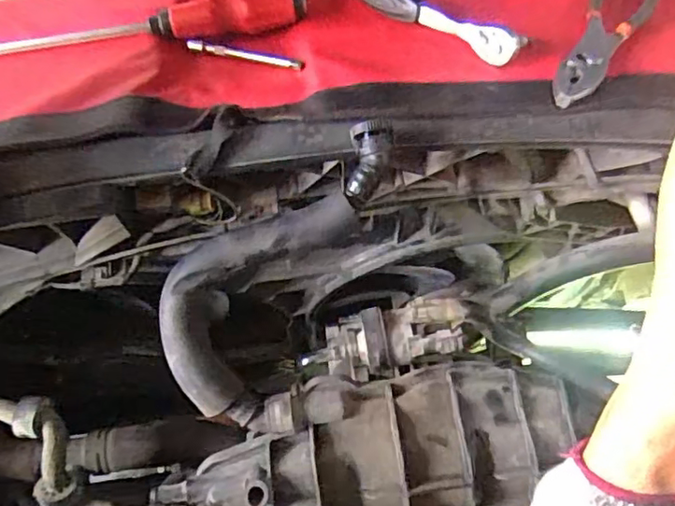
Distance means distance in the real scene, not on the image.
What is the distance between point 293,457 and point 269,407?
1.52 inches

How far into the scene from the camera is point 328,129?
41.1 centimetres

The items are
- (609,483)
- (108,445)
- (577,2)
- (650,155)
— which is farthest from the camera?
(108,445)

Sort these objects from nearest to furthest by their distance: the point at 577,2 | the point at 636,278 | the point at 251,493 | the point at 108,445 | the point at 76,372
the point at 251,493
the point at 577,2
the point at 108,445
the point at 76,372
the point at 636,278

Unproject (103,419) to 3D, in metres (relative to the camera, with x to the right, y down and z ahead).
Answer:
(-0.268, 0.191, 0.677)

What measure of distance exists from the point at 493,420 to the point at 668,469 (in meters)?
0.131

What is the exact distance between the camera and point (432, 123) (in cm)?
41.2

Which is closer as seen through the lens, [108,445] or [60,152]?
[60,152]

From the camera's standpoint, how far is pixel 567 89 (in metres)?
0.413

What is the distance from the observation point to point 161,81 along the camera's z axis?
45.8 centimetres

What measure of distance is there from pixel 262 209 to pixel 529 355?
0.223 metres

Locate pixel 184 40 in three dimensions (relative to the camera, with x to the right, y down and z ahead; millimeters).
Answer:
(-126, -176, 489)

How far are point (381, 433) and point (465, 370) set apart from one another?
0.073 metres

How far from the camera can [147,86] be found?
1.488ft

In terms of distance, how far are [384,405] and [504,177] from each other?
0.652 feet

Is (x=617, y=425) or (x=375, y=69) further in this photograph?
(x=375, y=69)

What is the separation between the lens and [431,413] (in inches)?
16.05

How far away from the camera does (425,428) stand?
406 millimetres

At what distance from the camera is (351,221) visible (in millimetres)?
390

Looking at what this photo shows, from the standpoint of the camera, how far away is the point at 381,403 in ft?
1.349

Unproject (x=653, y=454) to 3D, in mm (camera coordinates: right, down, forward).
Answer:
(155, 99, 290)

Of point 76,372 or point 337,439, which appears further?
point 76,372

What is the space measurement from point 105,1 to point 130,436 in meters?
0.405
